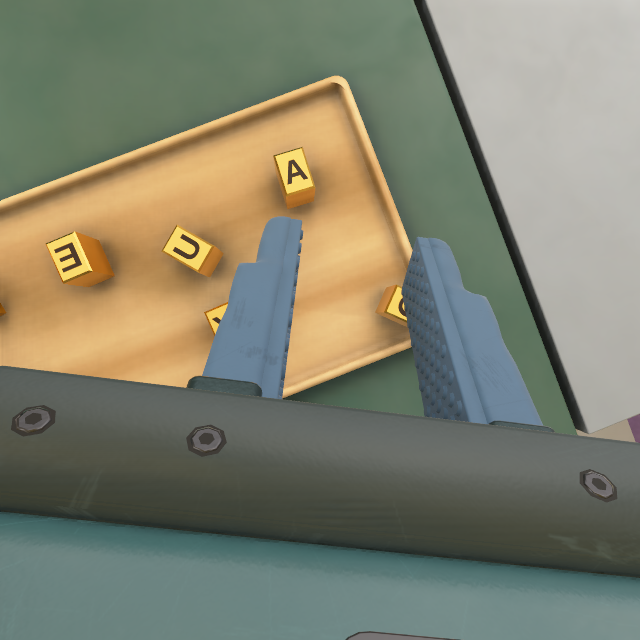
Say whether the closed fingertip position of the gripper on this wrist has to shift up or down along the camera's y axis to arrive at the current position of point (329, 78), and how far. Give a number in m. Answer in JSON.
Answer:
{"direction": "up", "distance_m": 0.091}

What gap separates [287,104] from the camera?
226 millimetres

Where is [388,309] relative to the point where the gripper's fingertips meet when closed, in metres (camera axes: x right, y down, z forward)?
(0.018, 0.015, 0.055)

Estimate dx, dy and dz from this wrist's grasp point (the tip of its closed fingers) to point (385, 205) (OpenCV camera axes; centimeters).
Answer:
(2.0, -3.4, 7.6)

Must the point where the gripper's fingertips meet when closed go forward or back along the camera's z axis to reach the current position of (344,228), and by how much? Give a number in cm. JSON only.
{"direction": "forward", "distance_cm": 8.0}

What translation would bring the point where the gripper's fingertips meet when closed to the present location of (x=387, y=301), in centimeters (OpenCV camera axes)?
(1.9, 1.2, 5.9)

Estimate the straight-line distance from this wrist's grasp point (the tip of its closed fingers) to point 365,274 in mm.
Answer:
82

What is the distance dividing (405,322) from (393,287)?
1.6 cm

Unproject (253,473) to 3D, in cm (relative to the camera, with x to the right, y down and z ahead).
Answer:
(-0.8, 1.8, 5.7)

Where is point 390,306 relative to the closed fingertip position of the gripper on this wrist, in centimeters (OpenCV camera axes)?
(1.9, 1.4, 5.5)

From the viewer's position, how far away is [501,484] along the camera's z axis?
6.1 centimetres

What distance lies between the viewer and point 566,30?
0.784ft

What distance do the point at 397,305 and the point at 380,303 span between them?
0.069 feet

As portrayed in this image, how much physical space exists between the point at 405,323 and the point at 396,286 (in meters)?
0.018

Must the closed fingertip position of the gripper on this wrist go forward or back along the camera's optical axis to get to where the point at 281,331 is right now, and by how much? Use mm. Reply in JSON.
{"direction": "back", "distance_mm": 51}

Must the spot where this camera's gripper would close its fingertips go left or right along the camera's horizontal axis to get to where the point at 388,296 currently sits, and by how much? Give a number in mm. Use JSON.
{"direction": "right", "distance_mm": 19}

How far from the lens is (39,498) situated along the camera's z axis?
5.1 cm

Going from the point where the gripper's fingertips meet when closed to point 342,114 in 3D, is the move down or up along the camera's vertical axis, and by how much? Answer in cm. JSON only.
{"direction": "up", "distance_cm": 7.7}

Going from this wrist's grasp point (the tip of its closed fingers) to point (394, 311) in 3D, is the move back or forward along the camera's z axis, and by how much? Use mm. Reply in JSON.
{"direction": "forward", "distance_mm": 55}

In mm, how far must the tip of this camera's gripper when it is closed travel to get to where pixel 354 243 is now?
82
